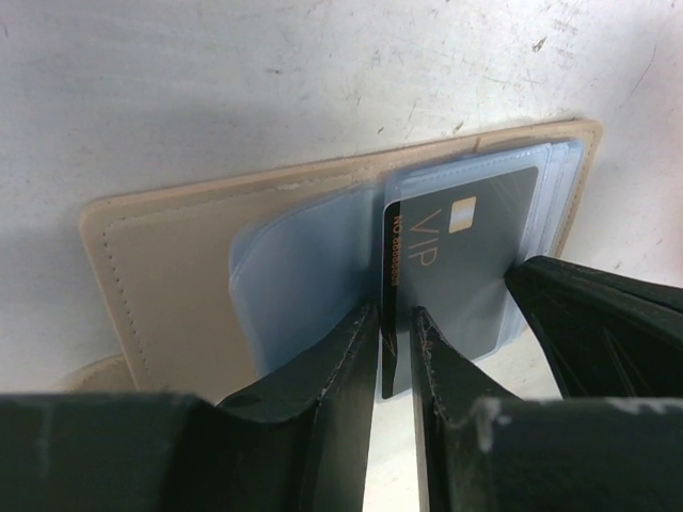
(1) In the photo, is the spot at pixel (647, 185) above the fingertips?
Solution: Yes.
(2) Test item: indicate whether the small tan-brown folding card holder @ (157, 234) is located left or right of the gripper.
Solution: Left.
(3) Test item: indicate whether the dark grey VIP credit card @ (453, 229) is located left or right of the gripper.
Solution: Right.
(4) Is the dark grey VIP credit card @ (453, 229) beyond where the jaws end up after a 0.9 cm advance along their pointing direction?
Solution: Yes.
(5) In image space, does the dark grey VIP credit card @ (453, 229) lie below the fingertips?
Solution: No.
